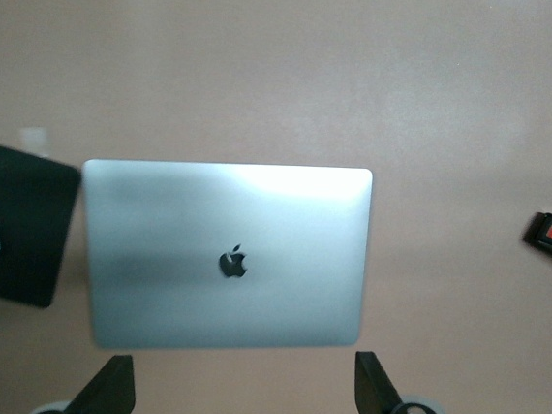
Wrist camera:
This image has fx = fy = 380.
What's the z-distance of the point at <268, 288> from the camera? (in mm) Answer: 424 mm
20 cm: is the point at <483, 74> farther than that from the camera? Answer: yes
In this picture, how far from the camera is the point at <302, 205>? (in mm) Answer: 414 mm
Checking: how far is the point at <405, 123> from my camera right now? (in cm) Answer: 41.8 cm
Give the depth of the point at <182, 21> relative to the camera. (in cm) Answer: 37.4 cm
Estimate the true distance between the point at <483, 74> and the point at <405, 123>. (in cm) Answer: 10.3 cm
